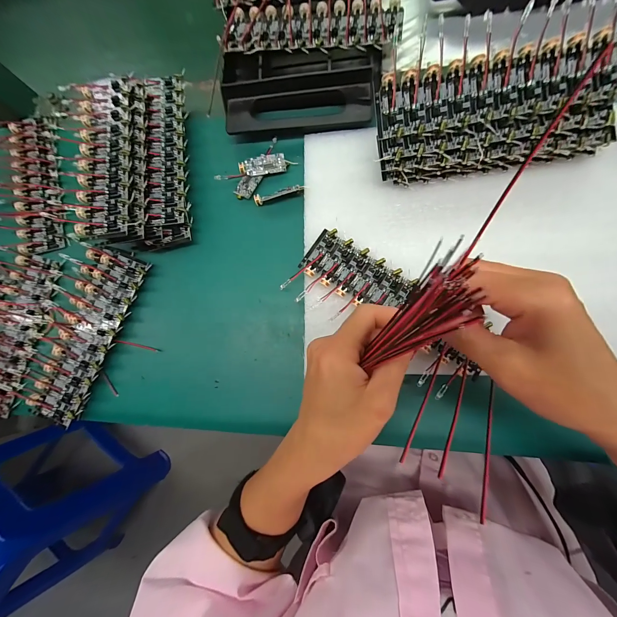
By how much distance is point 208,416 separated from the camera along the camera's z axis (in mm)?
241

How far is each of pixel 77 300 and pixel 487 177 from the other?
38.3 centimetres

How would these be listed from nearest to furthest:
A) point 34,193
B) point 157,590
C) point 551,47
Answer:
point 551,47
point 157,590
point 34,193

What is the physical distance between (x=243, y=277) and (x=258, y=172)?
3.99 inches

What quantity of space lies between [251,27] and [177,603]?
19.26 inches

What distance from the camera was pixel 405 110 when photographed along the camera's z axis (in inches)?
8.25

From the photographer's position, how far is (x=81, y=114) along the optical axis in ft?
0.849

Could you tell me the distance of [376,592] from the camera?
0.548ft

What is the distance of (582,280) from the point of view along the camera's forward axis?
0.218m

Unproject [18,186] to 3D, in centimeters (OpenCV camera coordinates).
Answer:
(-30.7, -12.9, 29.4)

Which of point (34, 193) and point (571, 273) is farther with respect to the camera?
point (34, 193)

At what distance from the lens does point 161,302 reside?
263mm

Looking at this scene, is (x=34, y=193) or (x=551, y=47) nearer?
(x=551, y=47)

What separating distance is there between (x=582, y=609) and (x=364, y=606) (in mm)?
123

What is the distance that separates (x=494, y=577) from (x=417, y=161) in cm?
28.8

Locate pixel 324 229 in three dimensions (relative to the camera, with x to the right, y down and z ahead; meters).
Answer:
(0.014, -0.069, 0.242)

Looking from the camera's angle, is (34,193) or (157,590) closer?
(157,590)

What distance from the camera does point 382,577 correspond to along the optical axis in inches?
6.85

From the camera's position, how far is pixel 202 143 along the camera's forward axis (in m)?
0.272

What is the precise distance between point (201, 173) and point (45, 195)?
179 millimetres

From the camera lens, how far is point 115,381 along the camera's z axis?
260mm

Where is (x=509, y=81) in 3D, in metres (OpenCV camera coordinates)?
(0.144, -0.163, 0.199)

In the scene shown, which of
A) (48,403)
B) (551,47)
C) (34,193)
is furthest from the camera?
(34,193)
